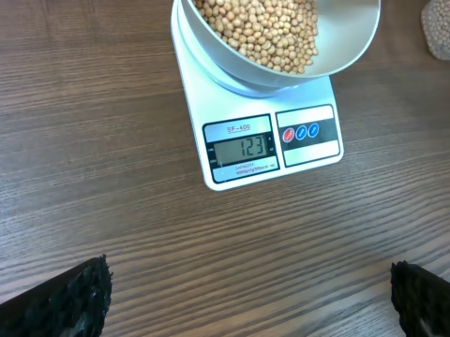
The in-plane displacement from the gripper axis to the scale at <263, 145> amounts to 4 millimeters to the right and 37 millimeters down.
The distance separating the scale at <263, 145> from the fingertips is 206 millimeters.
